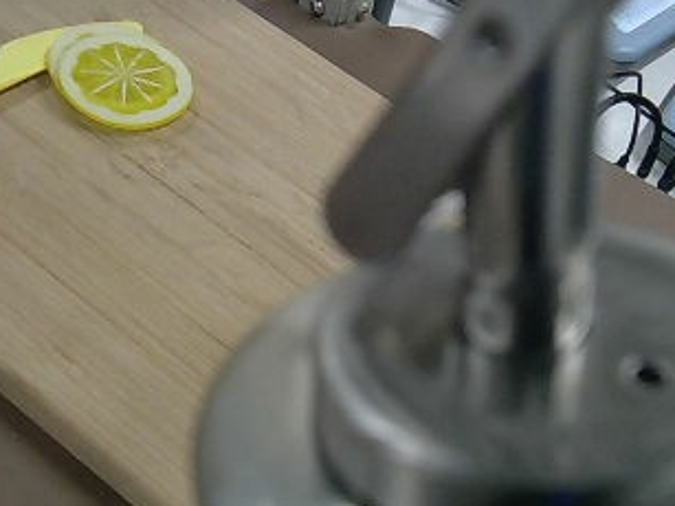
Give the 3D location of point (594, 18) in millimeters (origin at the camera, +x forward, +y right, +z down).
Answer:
(109, 28, -25)

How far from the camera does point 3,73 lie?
455 mm

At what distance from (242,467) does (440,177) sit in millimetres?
48

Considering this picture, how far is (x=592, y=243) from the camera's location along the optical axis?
0.133 meters

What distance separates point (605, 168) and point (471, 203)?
0.426 meters

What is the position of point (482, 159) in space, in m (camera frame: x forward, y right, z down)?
(0.121, 0.017, -0.011)

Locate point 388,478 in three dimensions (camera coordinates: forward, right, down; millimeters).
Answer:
(124, 6, 28)

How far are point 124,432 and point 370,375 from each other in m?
0.240

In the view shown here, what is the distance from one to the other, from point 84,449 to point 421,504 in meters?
0.254

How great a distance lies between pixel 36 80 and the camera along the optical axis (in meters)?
0.465

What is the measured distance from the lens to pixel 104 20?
0.504 m

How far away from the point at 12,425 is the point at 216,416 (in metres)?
0.242

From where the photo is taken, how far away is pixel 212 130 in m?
0.467

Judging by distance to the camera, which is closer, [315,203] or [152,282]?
[152,282]

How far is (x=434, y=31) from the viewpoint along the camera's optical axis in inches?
29.55

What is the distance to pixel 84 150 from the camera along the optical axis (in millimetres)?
442

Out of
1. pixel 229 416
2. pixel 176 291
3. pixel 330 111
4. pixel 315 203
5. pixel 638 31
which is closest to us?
pixel 229 416

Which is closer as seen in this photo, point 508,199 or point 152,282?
point 508,199

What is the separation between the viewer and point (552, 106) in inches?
4.53

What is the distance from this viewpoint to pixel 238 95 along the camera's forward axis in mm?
488

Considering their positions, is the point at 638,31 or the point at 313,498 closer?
the point at 313,498

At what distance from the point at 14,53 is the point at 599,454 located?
1.326 feet

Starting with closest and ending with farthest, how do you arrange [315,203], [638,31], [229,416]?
[229,416] → [315,203] → [638,31]
